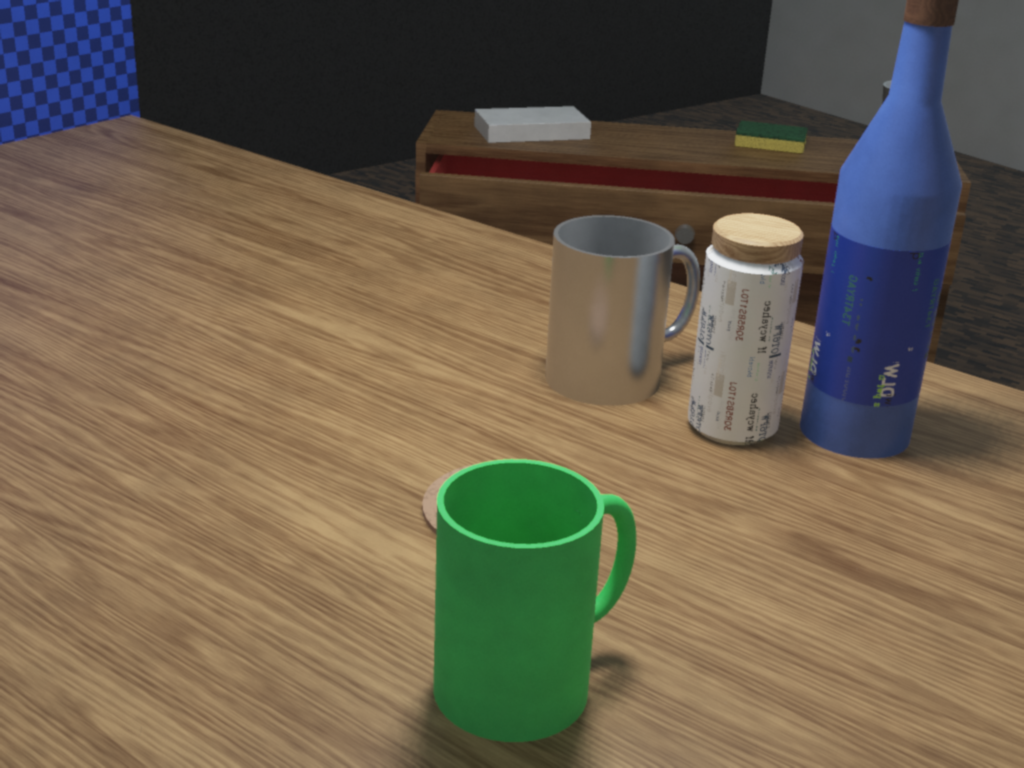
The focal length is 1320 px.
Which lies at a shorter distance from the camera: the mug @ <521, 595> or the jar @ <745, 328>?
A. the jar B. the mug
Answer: B
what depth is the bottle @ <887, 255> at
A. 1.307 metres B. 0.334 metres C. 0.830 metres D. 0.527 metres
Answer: C
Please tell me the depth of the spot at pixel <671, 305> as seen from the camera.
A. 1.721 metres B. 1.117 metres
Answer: B
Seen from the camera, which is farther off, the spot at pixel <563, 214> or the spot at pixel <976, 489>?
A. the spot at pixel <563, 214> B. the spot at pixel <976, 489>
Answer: A
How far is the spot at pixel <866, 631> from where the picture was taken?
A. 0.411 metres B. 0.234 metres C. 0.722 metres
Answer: C
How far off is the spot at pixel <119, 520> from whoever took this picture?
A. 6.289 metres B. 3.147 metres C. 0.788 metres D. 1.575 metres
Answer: C
